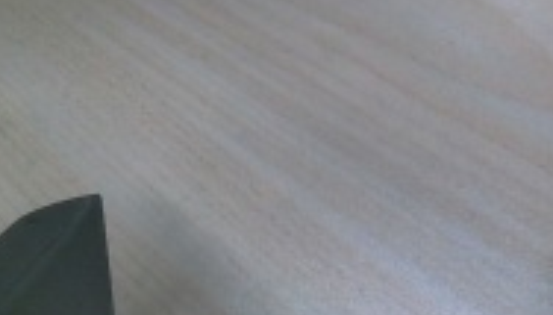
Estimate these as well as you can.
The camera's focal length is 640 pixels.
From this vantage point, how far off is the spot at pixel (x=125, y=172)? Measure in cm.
Around 12.0 cm.
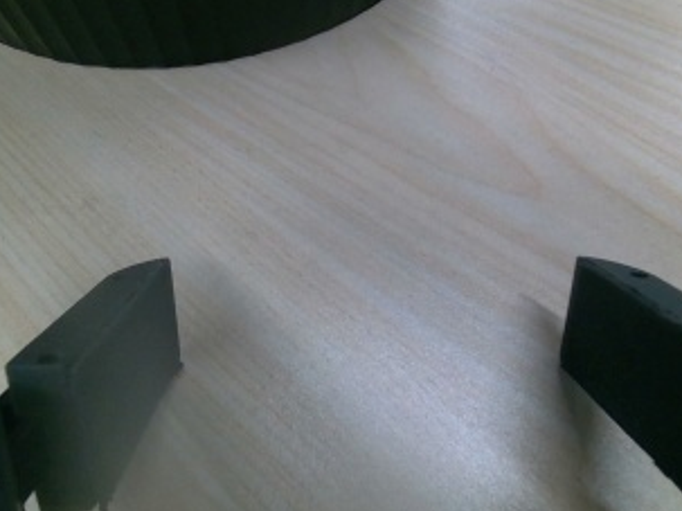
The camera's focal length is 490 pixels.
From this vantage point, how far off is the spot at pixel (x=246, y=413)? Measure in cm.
Around 9.8 cm.
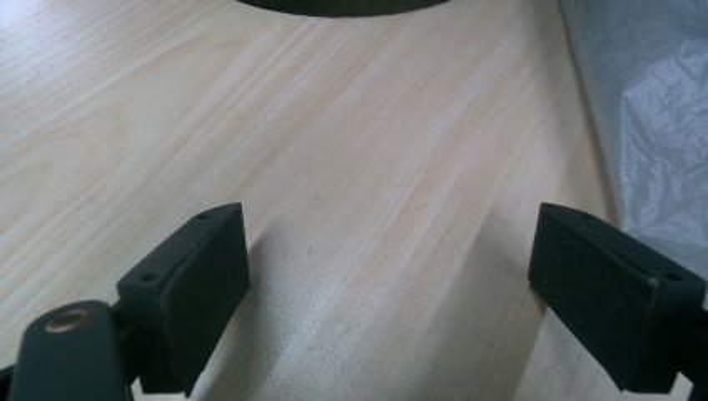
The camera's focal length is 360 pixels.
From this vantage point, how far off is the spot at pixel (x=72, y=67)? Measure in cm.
Around 14.3 cm.
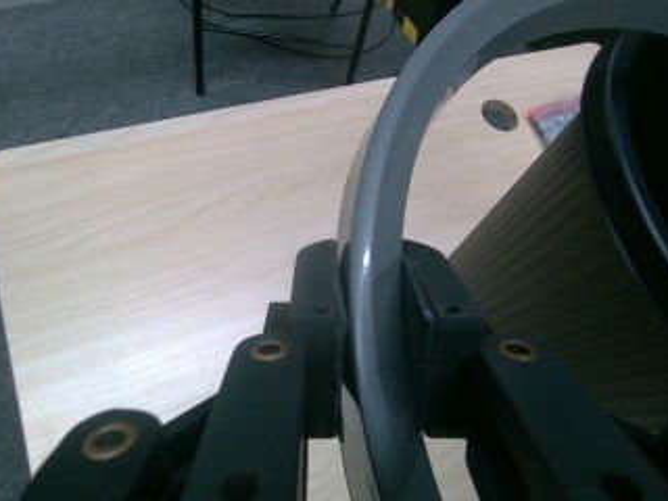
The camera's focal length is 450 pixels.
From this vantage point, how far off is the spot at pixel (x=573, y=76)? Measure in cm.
Around 63.0 cm.
